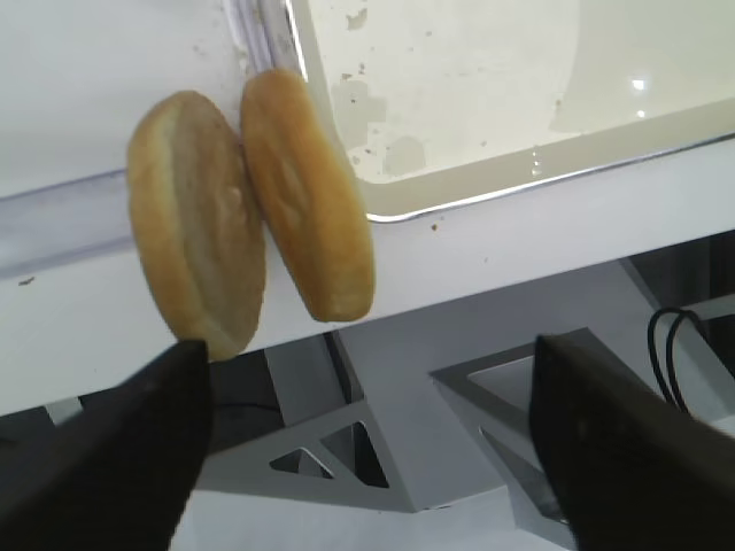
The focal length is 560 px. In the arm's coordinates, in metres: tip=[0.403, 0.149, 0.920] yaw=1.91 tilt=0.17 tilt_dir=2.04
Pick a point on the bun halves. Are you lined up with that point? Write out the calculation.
Bun halves: at (247, 211)
Going straight down, the gripper lands at: (340, 282)
Error right in the picture ≈ -0.028 m
Error up in the picture ≈ 0.008 m
Picture right, in the arm's axes = (cos(yaw), sin(yaw)) = (cos(1.91), sin(1.91)) = (-0.333, 0.943)
Picture up, in the arm's axes = (-sin(yaw), cos(yaw)) = (-0.943, -0.333)
Move = error right * picture right + error up * picture up = -0.028 * (-0.333, 0.943) + 0.008 * (-0.943, -0.333) = (0.002, -0.029) m
Goal = tip + move = (0.403, 0.149) + (0.002, -0.029) = (0.405, 0.120) m
Length of the move = sqrt(0.002^2 + (-0.029)^2) = 0.029 m
Lined up (within 0.02 m)? 0.029 >= 0.02, so no
